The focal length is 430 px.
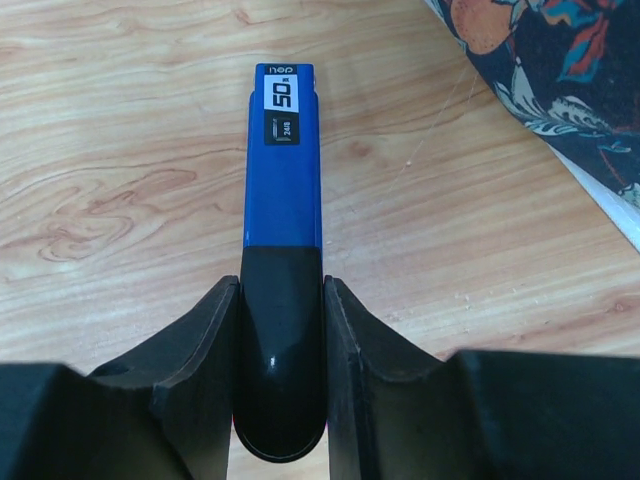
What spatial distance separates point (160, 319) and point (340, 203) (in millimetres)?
104

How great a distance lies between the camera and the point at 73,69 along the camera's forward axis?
18.8 cm

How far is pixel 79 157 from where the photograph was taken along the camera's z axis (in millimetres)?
191

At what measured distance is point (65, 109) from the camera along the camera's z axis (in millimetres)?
188

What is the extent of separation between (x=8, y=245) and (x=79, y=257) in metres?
0.033

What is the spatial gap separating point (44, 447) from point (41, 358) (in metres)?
0.195

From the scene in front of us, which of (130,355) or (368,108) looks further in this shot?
(368,108)

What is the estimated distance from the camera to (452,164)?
0.220m

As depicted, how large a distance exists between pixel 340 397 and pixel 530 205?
17.3 centimetres

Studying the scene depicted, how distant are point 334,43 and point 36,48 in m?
0.140

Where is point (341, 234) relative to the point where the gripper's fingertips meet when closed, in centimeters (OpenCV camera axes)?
(3.1, -2.0, 6.5)

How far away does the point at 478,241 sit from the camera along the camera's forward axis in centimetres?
22.5

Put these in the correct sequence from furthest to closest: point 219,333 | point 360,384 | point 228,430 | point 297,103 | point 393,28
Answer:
point 393,28, point 297,103, point 228,430, point 219,333, point 360,384

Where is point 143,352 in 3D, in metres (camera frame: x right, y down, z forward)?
(-0.035, 0.022, 0.081)

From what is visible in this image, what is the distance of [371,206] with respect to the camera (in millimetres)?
215

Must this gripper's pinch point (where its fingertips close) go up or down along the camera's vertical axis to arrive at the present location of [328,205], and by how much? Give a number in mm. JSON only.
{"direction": "up", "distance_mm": 34}

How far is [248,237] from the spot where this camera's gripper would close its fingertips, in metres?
0.020

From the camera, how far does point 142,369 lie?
0.230 feet

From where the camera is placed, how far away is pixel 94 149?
0.191 meters

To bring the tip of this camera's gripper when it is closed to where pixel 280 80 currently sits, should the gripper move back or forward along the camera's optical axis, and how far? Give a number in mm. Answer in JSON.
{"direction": "forward", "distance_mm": 25}

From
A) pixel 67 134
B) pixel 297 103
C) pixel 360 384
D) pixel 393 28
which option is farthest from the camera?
pixel 393 28

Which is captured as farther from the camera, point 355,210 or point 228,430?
point 355,210

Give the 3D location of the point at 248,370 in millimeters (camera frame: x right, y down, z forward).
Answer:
(-21, 38, 123)

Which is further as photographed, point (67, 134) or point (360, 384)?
point (67, 134)

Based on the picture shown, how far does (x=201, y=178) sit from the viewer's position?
20.0 centimetres

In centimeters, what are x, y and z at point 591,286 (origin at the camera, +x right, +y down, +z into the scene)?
(14.0, 2.4, 23.6)

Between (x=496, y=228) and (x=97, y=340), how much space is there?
205 mm
